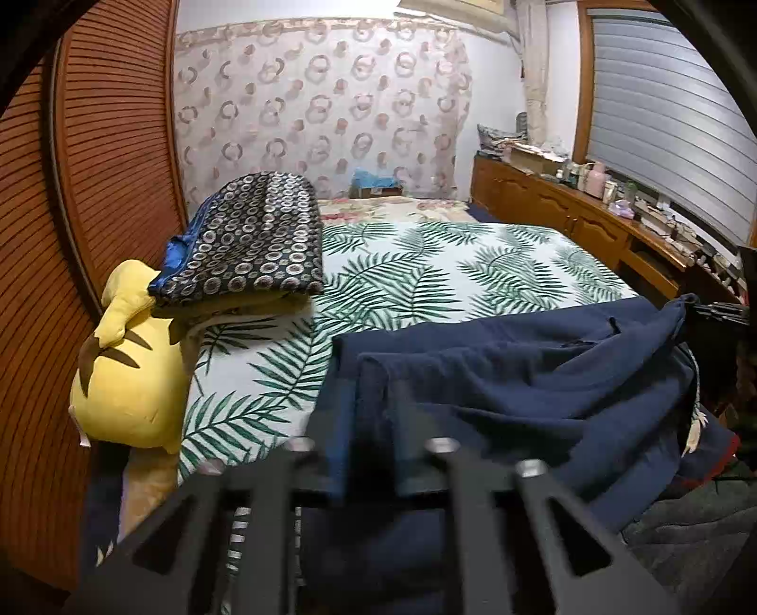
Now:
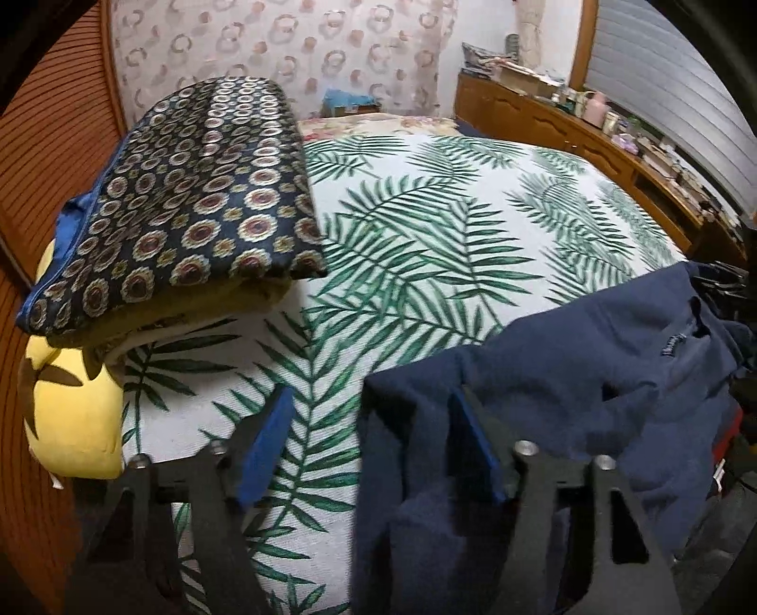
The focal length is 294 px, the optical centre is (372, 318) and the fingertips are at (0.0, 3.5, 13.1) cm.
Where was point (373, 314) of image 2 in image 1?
[348, 322]
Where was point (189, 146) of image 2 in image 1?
[254, 221]
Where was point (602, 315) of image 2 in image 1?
[497, 328]
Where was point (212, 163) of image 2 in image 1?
[270, 235]
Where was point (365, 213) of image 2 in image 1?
[356, 274]
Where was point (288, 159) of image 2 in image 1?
[312, 239]
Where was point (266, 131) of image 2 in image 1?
[300, 219]
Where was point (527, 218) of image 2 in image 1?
[468, 277]
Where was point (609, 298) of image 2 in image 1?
[508, 320]
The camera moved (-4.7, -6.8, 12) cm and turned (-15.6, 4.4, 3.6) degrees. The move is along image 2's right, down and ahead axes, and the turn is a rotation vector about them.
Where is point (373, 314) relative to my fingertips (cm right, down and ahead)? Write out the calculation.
In image 1: (348, 322)
Lens distortion: small
Without the rotation = (348, 322) rotated by (15.6, -4.4, -3.6) degrees = (321, 242)
Shift in y = 242 - 314 = -72 px
Pixels from centre = 242 - 318 = -76 px
Depth = (focal length × move down - pixels from centre × move ahead) / shift = (294 × (-6.8) - (-76) × 12) / (-72) = (-1999.2 - (-912)) / (-72) = -1087.2 / (-72) = 15.1 cm
Right of the camera = (x - centre x) × depth / focal length = (373 - 372) × 15.1 / 294 = 0.1 cm
Down from the camera = (y - centre y) × depth / focal length = (314 - 318) × 15.1 / 294 = -0.2 cm
Offset = (right, down, depth) - fingertips = (0.1, -0.2, 15.1) - (0.0, 3.5, 13.1) = (0.1, -3.7, 2.0) cm
Between the fingers? no
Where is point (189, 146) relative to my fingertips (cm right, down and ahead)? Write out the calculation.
In image 1: (254, 221)
Lens distortion: too large to triangulate
Depth ≈ 15.6 cm
Right of the camera ≈ -13.5 cm
Down from the camera ≈ -12.6 cm
Offset = (right, down, depth) - fingertips = (-13.5, -12.6, 15.6) - (0.0, 3.5, 13.1) = (-13.5, -16.1, 2.5) cm
Between the fingers? no
